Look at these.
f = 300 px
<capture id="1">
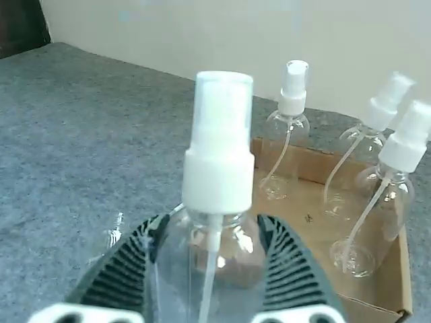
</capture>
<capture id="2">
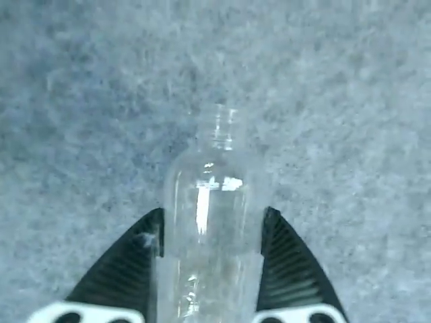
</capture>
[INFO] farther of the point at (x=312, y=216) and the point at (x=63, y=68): the point at (x=312, y=216)
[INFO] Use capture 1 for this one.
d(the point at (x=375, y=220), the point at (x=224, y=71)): 36.8 centimeters
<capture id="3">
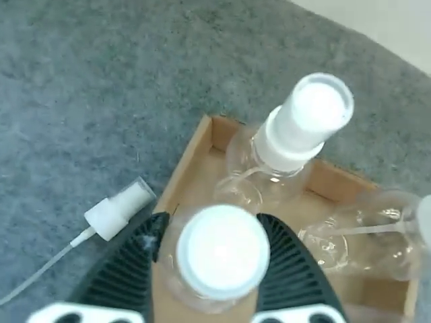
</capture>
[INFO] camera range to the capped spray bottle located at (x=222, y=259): 8.9 centimeters
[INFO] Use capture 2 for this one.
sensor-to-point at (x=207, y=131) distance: 12.9 centimeters
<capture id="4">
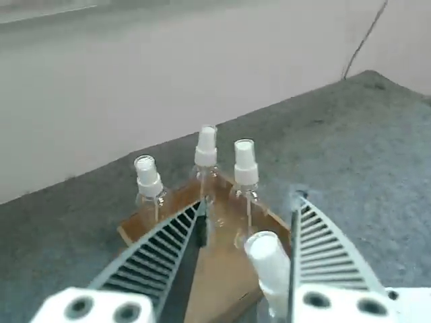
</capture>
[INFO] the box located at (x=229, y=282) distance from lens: 34.1 centimeters
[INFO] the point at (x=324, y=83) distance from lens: 66.8 centimeters
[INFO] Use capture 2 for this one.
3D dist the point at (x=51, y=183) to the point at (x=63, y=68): 5.0 centimeters
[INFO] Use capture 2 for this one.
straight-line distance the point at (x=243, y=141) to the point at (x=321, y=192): 4.5 centimeters
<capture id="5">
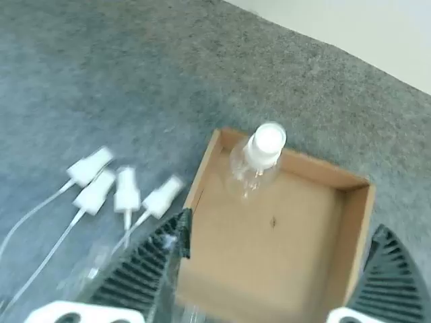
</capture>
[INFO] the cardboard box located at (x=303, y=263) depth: 28.9 centimeters
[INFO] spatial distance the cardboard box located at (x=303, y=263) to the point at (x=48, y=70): 33.5 centimeters
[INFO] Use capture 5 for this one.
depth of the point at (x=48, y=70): 33.3 centimeters
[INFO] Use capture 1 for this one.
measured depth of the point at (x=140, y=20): 54.4 centimeters
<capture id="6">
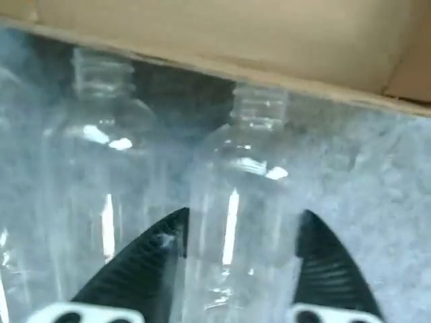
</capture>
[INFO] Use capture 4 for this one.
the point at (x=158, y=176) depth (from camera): 30.3 centimeters
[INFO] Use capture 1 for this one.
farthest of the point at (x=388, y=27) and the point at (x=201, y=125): the point at (x=388, y=27)
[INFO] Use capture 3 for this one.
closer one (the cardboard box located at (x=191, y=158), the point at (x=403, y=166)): the cardboard box located at (x=191, y=158)
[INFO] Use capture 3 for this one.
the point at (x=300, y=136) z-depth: 9.3 centimeters
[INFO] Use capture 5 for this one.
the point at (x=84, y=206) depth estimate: 27.8 centimeters
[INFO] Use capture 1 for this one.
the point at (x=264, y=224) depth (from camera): 11.0 centimeters
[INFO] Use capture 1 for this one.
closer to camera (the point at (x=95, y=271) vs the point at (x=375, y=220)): the point at (x=95, y=271)
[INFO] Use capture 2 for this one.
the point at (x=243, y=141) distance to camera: 13.0 centimeters
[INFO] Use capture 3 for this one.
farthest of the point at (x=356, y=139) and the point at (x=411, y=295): the point at (x=356, y=139)
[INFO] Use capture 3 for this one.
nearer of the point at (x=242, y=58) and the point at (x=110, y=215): the point at (x=110, y=215)
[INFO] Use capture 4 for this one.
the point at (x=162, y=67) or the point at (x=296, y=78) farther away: the point at (x=296, y=78)
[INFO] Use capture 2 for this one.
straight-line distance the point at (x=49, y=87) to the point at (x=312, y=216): 12.7 centimeters
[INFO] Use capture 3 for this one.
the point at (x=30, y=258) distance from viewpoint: 18.9 centimeters
